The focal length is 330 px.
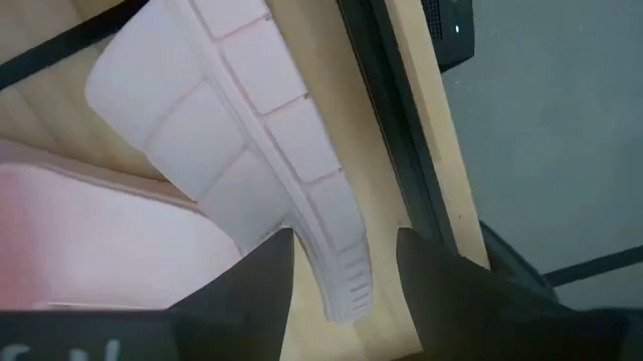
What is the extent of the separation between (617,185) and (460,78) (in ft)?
2.080

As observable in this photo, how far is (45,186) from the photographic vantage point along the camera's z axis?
0.201m

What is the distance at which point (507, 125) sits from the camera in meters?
0.949

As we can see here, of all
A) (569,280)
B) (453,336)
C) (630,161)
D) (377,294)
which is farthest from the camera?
(569,280)

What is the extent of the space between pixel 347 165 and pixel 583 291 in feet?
4.567

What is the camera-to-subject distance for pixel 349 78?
0.180 metres

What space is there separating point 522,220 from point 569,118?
330 millimetres

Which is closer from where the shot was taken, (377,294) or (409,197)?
(409,197)

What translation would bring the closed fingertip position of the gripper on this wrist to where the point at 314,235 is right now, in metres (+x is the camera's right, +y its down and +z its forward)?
(-0.012, 0.000, 0.004)

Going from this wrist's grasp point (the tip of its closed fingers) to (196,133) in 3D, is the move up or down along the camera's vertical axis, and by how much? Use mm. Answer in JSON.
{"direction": "up", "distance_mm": 35}

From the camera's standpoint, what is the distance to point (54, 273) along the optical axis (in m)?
0.219

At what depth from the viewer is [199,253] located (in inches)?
8.36

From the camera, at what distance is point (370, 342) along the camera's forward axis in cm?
23.3

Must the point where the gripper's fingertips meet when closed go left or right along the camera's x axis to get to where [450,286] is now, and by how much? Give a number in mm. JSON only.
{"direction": "right", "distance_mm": 19}

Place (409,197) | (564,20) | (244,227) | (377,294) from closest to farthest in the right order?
(244,227), (409,197), (377,294), (564,20)

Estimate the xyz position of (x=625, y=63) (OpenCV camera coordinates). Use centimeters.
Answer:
(86.2, -33.6, 91.4)

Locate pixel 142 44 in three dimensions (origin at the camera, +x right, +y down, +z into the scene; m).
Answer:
(-0.054, -0.042, 0.099)

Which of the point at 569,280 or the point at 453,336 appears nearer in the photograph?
the point at 453,336

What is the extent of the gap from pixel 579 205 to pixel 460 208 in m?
1.115

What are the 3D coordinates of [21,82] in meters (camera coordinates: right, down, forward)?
(-0.168, -0.057, 0.183)

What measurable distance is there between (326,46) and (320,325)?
0.182 metres

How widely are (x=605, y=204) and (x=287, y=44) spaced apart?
127.8cm

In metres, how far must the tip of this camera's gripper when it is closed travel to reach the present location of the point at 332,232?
0.008

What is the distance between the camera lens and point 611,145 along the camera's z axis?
3.223 ft

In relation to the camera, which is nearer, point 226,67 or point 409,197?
point 226,67

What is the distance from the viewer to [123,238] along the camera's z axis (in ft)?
0.692

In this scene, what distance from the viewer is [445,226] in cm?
18.8
